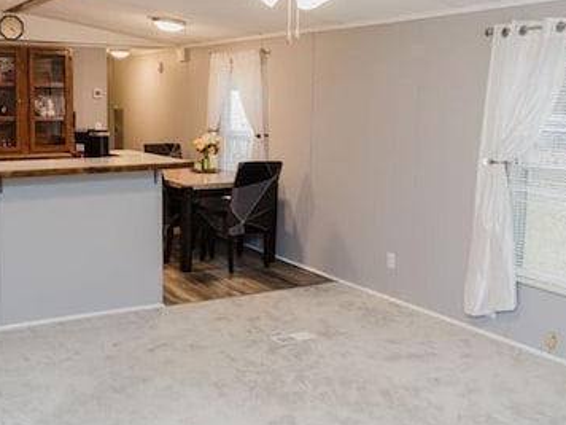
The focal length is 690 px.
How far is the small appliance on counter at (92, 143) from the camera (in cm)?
527.3
